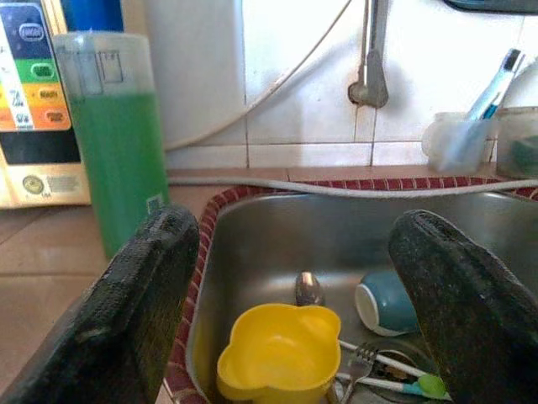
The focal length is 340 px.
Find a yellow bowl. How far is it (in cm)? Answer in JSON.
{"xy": [281, 353], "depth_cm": 33.3}
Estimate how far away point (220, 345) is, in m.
0.300
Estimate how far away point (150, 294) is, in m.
0.067
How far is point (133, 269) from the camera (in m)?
0.068
